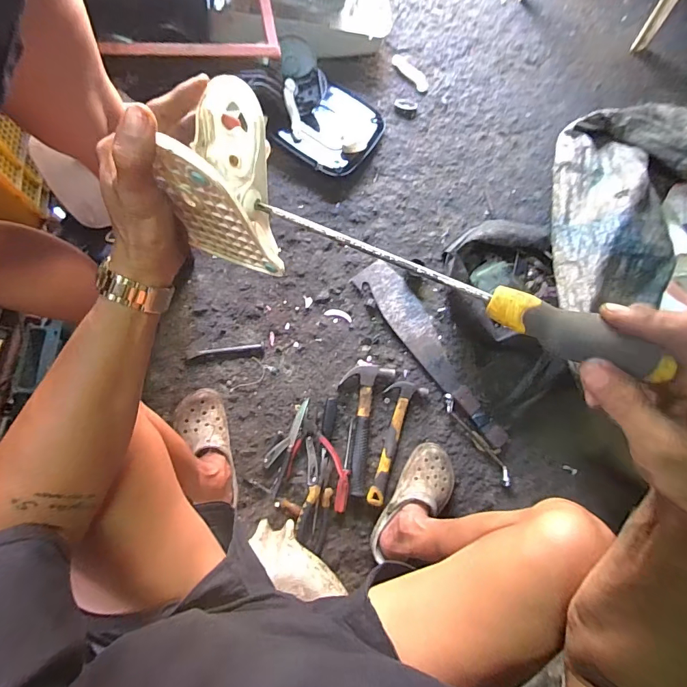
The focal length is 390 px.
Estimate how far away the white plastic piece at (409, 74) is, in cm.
113.3
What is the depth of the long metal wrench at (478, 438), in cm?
91.4
